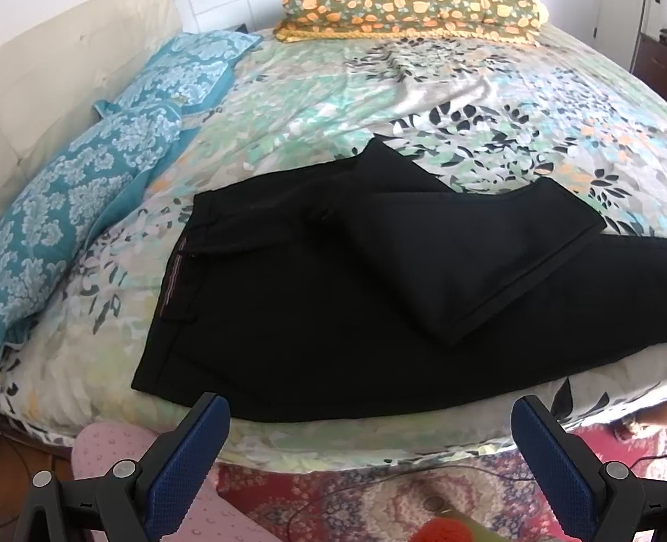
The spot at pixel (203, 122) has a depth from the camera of 77.2 cm.
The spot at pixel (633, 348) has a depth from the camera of 24.7 cm.
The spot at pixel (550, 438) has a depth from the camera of 7.0 cm.
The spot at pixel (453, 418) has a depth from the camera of 27.0 cm.
